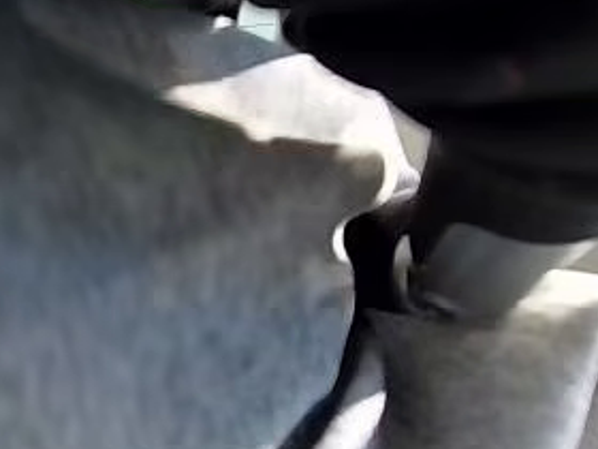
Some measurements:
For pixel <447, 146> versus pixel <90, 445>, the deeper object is pixel <447, 146>.
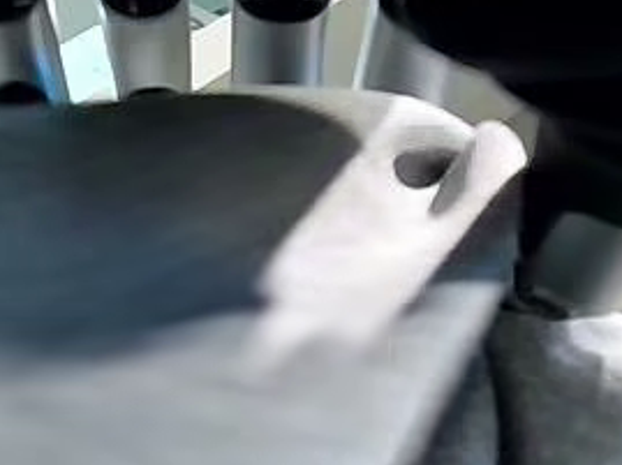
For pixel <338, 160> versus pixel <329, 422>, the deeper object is pixel <338, 160>.
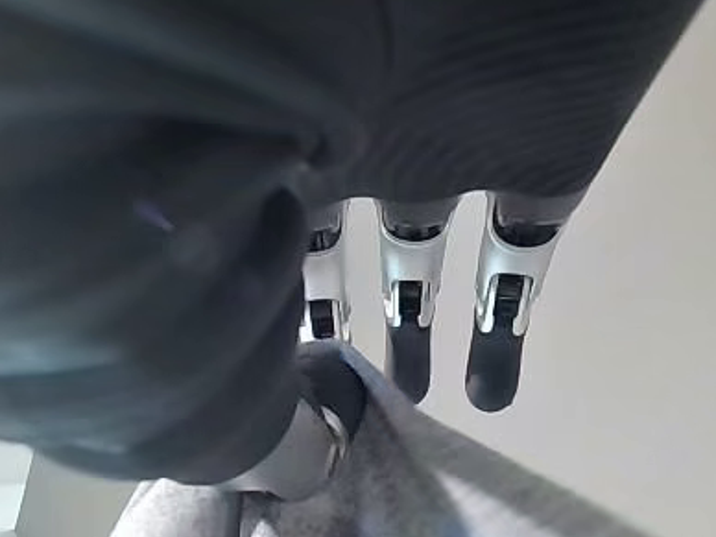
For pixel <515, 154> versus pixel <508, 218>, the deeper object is pixel <508, 218>.
